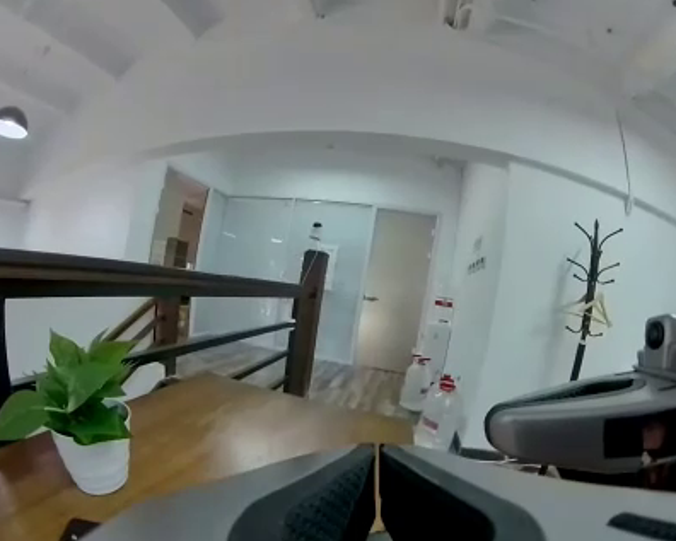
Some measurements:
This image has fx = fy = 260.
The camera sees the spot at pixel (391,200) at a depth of 368cm.
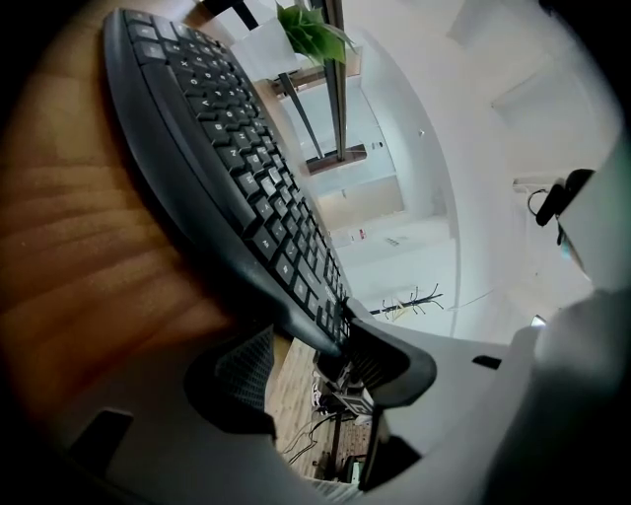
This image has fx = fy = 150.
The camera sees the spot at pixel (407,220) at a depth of 314cm.
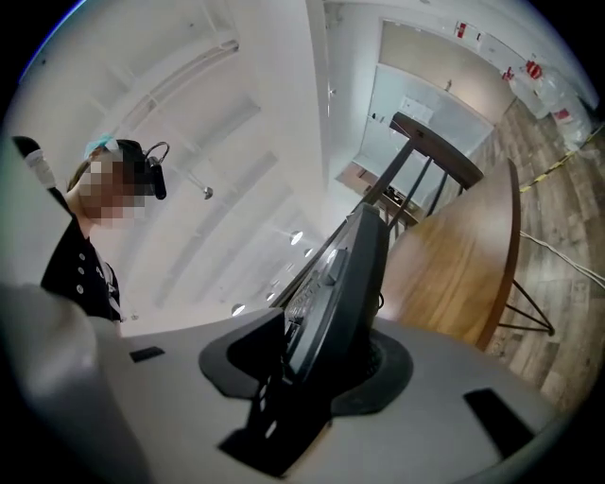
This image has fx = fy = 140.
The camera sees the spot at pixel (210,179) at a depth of 244cm.
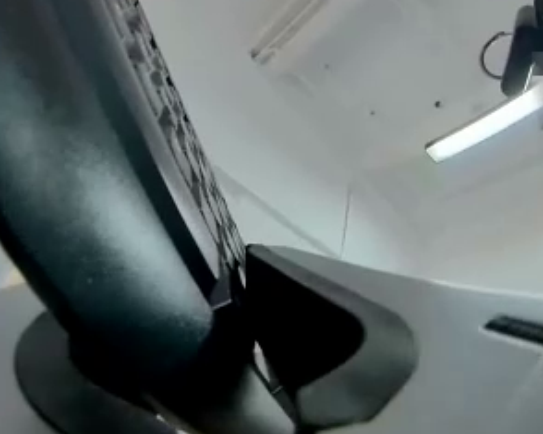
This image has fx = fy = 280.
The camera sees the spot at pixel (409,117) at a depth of 260cm.
